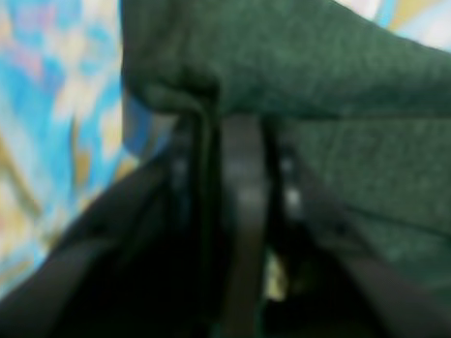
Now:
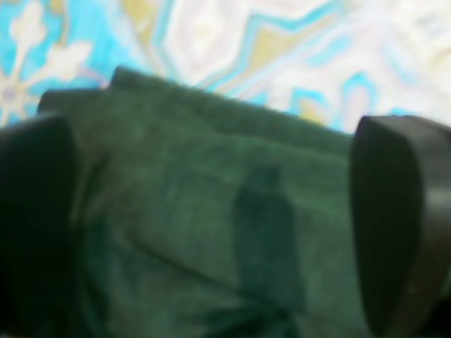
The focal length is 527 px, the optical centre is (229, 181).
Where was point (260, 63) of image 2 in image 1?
[403, 21]
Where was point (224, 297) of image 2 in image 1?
hidden
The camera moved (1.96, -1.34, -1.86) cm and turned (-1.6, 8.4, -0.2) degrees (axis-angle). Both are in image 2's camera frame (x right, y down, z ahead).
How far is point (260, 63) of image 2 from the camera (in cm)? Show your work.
Match in image 1: (403, 21)
Lens distortion: small
Without the rotation = (403, 21) rotated by (1.6, -8.4, 0.2) degrees = (322, 11)
Shift in x = 322 - 260 = 62 px
Pixels from centre = 322 - 229 = 93 px
Depth = (focal length * move right - pixels from centre * move ahead) / shift = (527 * 1.96 - 93 * (-1.86)) / 62 = (1032.92 - (-172.98)) / 62 = 1205.9 / 62 = 19.5 cm
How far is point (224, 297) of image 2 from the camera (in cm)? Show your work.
Match in image 1: hidden, so can't triangulate
Depth by eye ≈ 15.9 cm
